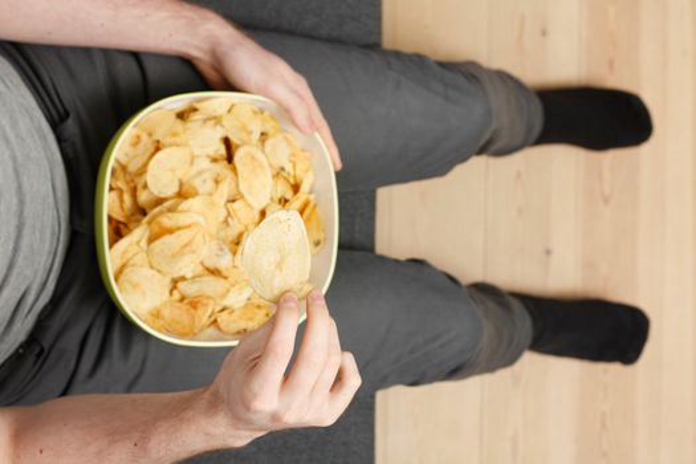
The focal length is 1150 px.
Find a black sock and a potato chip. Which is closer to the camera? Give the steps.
Black sock: pixel (586, 329), depth ≈ 173.6 cm
Potato chip: pixel (277, 255), depth ≈ 97.2 cm
Depths: 97.2 < 173.6
Answer: potato chip
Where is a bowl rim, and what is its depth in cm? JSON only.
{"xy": [105, 220], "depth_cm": 105.1}
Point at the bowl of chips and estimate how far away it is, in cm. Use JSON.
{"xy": [212, 216], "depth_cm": 105.7}
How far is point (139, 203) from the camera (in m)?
1.066
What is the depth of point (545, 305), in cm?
171.0
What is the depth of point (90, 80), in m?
1.149
